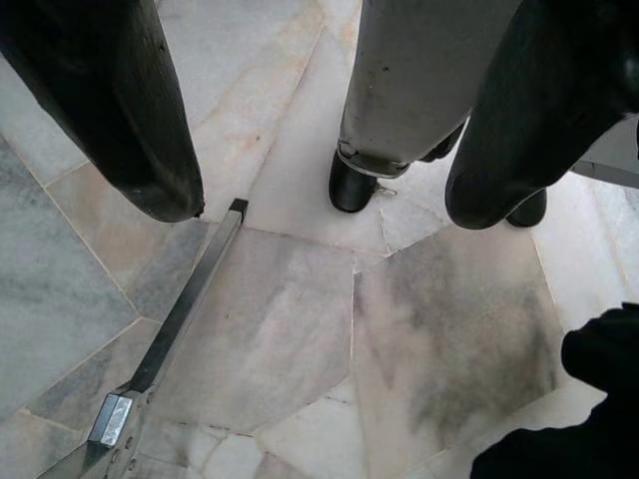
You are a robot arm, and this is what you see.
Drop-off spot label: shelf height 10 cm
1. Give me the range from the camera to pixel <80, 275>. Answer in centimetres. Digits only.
62
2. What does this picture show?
It looks down at a floor of irregular pale stone pieces, with dark rounded shapes, a grey post-like part and a long metal bar above it.
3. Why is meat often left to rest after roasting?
So it keeps its juices
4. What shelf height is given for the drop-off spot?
10 cm
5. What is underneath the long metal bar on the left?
The stone floor is under the metal bar.
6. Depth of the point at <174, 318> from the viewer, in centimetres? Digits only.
40
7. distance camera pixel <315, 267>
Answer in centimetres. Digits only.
63
